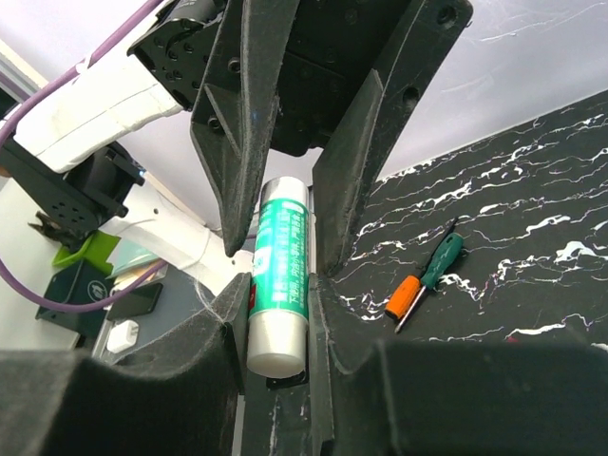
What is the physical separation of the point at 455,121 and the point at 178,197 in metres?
0.57

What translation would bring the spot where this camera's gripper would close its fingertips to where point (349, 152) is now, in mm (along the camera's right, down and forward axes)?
(28, -51, 25)

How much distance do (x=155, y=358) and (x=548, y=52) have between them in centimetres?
74.5

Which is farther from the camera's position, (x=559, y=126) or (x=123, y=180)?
(x=559, y=126)

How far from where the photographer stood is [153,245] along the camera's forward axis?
484mm

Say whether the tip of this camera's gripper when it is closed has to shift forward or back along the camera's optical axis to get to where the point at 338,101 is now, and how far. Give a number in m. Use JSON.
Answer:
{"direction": "forward", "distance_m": 0.045}

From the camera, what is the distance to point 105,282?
2392 millimetres

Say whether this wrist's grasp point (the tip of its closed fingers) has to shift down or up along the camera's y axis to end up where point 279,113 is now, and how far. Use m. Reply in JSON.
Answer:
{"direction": "up", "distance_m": 0.074}

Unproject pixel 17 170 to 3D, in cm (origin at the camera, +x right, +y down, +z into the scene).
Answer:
(-26.7, -5.3, 37.9)

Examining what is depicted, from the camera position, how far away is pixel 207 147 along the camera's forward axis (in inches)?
7.29

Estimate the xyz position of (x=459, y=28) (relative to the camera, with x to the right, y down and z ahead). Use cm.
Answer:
(6.1, -7.9, 16.3)

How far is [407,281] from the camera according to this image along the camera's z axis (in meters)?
0.57

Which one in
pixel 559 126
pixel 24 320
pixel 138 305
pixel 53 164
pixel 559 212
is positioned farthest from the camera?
pixel 24 320

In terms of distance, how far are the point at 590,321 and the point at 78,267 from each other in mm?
2476

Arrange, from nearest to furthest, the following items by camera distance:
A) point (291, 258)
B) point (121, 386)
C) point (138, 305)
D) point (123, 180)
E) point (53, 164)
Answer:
point (121, 386) → point (291, 258) → point (53, 164) → point (123, 180) → point (138, 305)

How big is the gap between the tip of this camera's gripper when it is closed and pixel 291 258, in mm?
16

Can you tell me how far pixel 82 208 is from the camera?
414 mm

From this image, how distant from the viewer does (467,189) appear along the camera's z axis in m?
0.65

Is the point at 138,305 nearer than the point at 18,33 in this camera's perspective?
No

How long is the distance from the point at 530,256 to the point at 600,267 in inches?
2.97

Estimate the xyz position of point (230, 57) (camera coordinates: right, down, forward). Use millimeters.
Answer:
(-31, -72, 173)

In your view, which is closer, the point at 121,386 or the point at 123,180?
the point at 121,386

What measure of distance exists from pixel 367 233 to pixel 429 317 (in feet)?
0.66

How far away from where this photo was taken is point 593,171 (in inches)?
21.69

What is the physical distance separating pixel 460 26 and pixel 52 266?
2.90 metres

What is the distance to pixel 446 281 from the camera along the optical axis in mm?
567

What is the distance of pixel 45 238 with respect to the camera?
254.4cm
